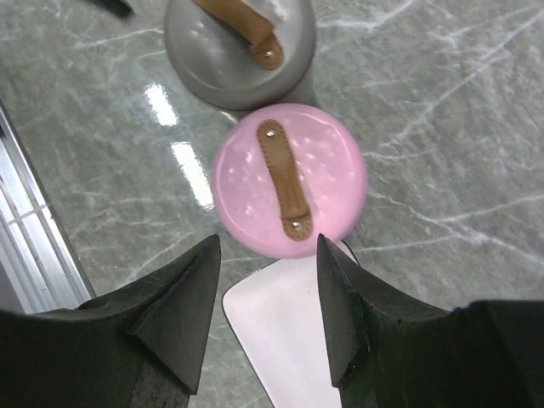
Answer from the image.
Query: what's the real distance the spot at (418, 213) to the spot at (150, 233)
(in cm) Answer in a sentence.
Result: It's about 31.2 centimetres.
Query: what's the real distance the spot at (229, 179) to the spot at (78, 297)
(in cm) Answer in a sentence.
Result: It's about 31.4 centimetres.
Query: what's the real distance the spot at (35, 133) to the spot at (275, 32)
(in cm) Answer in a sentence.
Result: It's about 36.5 centimetres.
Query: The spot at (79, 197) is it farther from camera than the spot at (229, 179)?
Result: yes
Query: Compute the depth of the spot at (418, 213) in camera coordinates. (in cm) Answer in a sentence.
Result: I'd estimate 37.1 centimetres.
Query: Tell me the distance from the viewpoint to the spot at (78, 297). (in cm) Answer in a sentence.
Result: The camera is 41.3 centimetres from the spot at (78, 297).
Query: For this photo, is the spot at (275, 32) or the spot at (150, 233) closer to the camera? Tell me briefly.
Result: Looks like the spot at (275, 32).
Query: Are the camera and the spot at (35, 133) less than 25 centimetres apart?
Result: no
